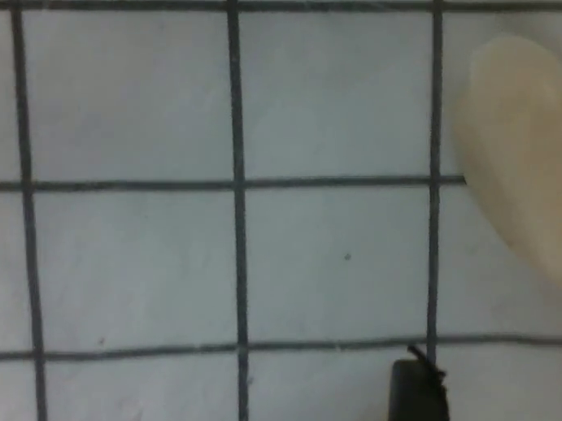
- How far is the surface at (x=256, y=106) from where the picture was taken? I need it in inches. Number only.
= 6.8
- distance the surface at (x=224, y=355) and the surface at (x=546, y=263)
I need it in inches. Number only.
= 3.2
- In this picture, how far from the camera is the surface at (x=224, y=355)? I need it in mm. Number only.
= 177
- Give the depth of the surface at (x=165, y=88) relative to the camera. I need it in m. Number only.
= 0.170
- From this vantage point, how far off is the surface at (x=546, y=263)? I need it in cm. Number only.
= 17.9
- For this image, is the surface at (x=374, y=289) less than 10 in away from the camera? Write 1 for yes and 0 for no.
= 1
